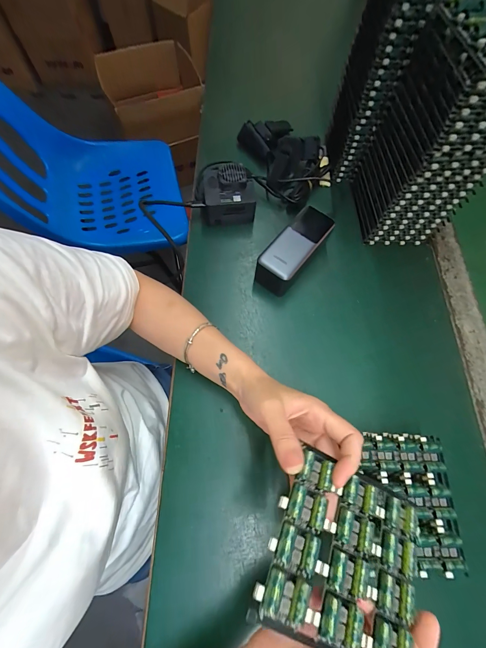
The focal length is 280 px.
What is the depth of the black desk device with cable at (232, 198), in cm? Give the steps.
Opposite edges: (228, 162), (228, 225)
True size: about 9.9 cm
Size in the image = 225 - 162 = 63 px
Distance = focal length * true size / size in the image = 280 * 9.9 / 63 = 44.0 cm
